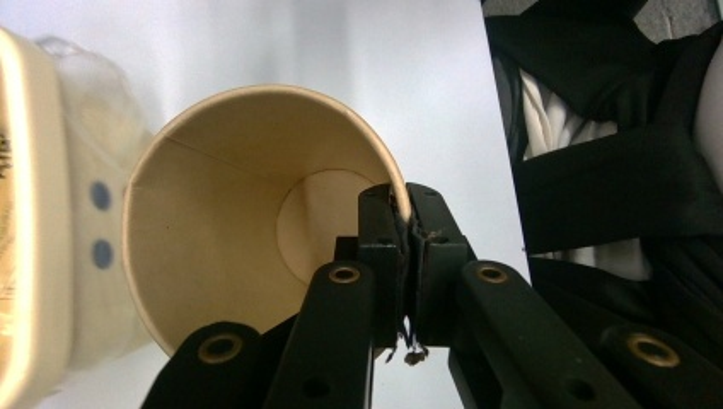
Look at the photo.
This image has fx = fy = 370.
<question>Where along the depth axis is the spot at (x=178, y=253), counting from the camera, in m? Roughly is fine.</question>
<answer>About 0.13 meters</answer>
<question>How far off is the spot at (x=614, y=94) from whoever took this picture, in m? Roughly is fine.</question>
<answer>About 0.28 meters</answer>
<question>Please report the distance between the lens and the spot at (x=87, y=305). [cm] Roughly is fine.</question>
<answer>About 16 centimeters</answer>
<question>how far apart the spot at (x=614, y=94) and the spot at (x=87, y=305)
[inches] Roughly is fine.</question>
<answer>About 14 inches</answer>
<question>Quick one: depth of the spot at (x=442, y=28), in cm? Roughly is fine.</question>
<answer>About 29 centimeters</answer>
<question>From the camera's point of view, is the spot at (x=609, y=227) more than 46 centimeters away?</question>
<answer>No</answer>
